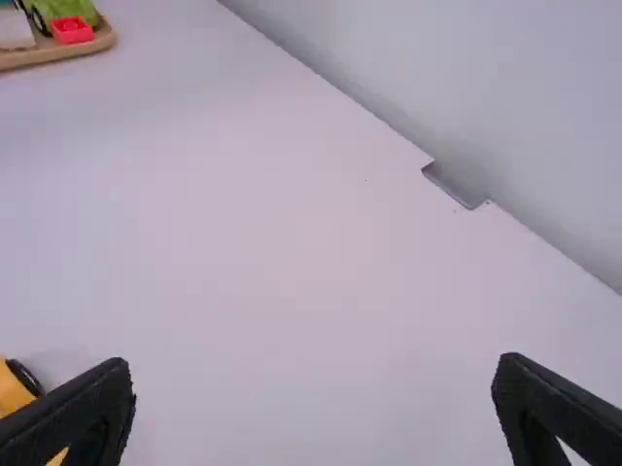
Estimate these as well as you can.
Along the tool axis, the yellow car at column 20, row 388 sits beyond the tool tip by 6.6 centimeters.
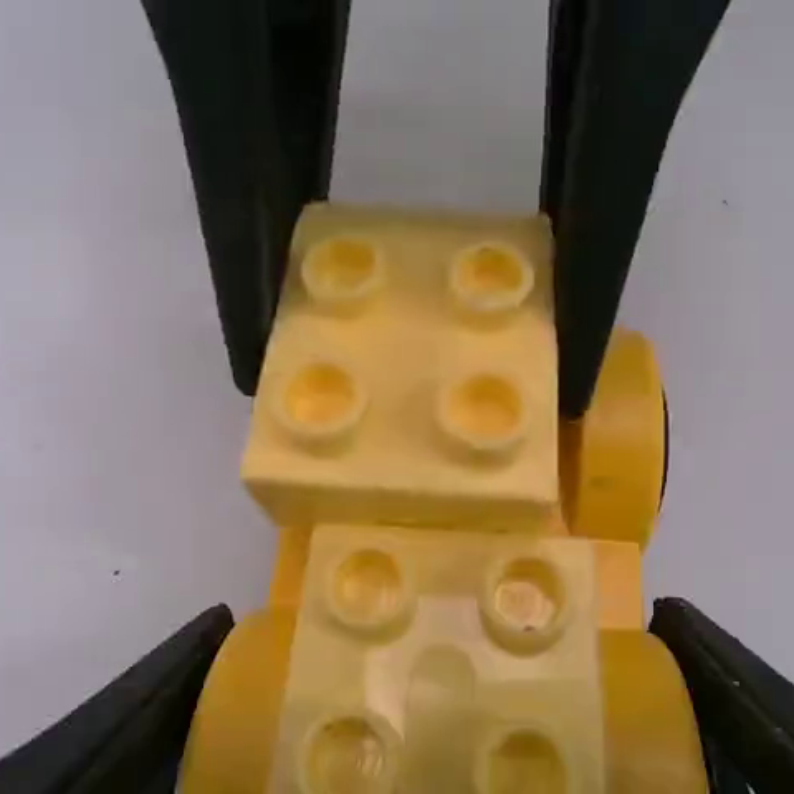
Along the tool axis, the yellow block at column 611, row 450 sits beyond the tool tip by 0.7 centimeters.
